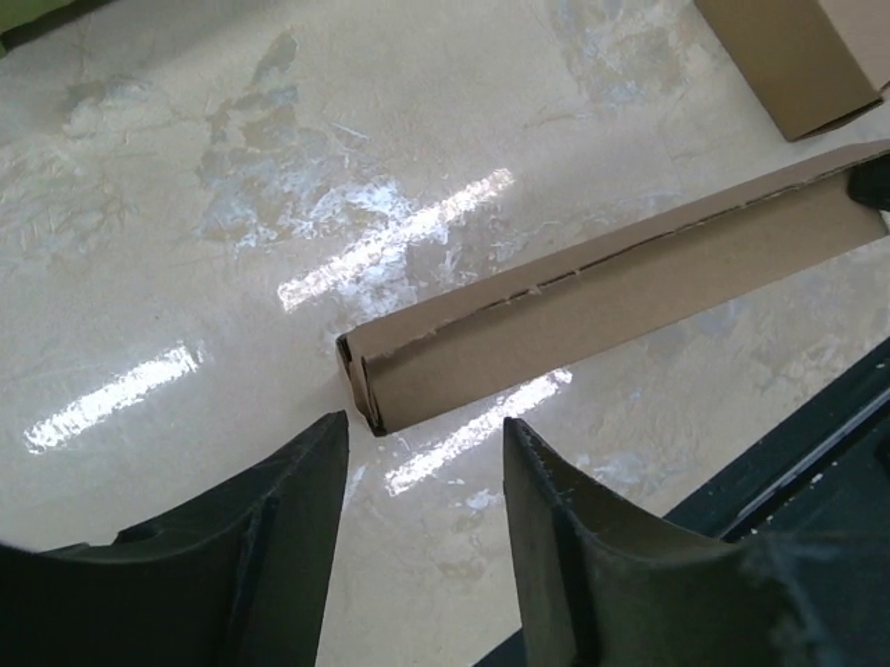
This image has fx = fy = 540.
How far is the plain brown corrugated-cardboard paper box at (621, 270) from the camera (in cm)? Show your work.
True size ~ 3.4 cm
Edge pixels: (608, 234), (645, 333)
Size in the image = sqrt((645 - 608)**2 + (333 - 234)**2) = 106 px
Distance from the camera = focal length * true size / size in the image = 540 * 3.4 / 106 = 17.3 cm
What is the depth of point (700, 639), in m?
0.042
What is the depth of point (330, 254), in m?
0.280
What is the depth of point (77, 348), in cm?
25.2
